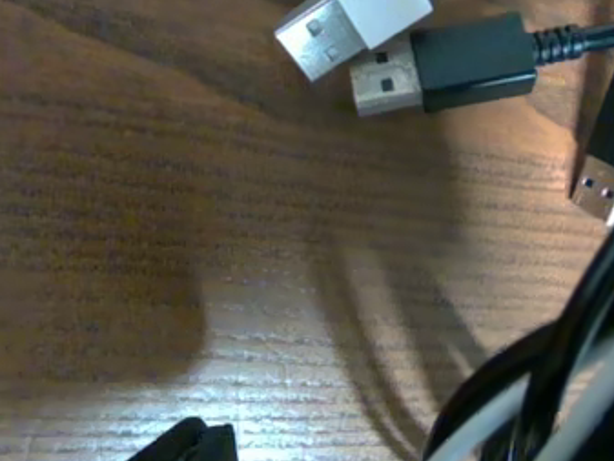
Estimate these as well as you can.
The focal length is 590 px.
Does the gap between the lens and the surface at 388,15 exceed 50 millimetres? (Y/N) Y.
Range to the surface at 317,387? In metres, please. Approx. 0.123 metres.
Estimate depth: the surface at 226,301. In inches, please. Approx. 4.6 inches.
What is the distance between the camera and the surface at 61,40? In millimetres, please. Approx. 103 millimetres.
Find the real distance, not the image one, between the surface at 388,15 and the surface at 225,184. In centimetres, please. Approx. 4.2 centimetres.
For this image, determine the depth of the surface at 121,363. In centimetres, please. Approx. 11.2 centimetres.
